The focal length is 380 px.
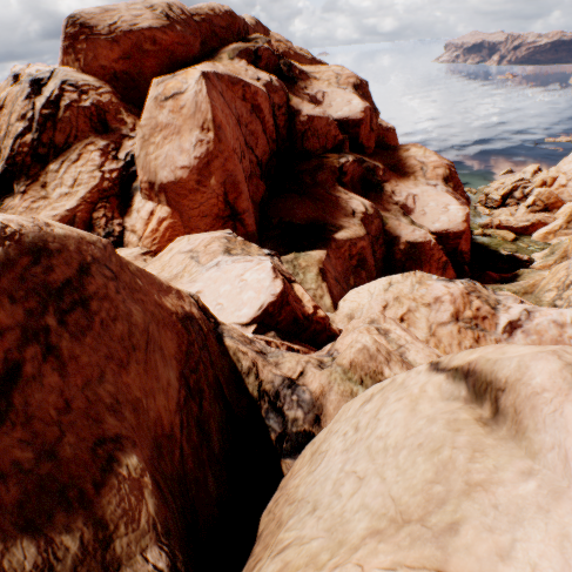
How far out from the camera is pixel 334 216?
30.5 m

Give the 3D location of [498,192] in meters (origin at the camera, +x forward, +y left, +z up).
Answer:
(65.45, -36.65, 16.46)

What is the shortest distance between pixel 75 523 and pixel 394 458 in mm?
1281

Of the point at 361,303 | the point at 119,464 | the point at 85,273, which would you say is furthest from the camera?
the point at 361,303

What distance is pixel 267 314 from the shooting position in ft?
48.0

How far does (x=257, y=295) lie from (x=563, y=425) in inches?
542

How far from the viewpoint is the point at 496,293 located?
21529 mm

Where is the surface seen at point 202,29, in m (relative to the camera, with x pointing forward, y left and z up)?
(36.88, 8.71, 26.81)

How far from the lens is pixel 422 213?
123ft

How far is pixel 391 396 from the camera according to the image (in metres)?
2.26

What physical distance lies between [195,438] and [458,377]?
197cm

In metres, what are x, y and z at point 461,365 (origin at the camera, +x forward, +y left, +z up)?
(1.84, -0.82, -0.37)

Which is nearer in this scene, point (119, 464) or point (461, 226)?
point (119, 464)

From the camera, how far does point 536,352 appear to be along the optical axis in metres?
1.48

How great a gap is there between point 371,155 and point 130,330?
44.5 m

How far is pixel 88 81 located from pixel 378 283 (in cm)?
2963

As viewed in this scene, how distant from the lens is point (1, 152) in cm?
3185

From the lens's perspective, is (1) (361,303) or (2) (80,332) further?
(1) (361,303)

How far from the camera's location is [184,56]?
35.7 m

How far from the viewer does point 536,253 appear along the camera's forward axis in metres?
49.2

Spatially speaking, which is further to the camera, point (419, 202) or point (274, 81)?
point (419, 202)

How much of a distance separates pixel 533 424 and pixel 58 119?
37.4 meters

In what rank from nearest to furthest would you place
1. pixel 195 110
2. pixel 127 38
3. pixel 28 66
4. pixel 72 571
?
pixel 72 571 < pixel 195 110 < pixel 127 38 < pixel 28 66
